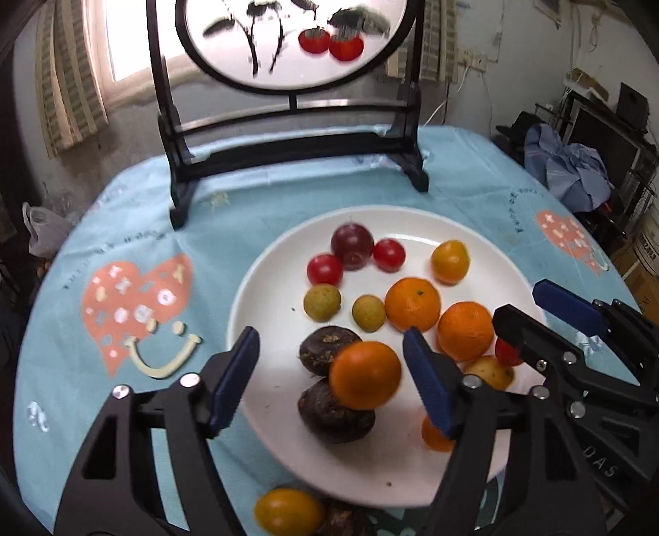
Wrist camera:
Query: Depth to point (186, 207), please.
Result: 30.8 cm.
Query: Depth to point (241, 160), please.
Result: 32.2 cm.
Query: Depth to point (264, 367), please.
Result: 16.7 cm.
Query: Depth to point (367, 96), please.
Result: 81.4 cm.
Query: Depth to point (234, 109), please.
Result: 75.8 cm.
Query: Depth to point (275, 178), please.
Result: 35.6 cm.
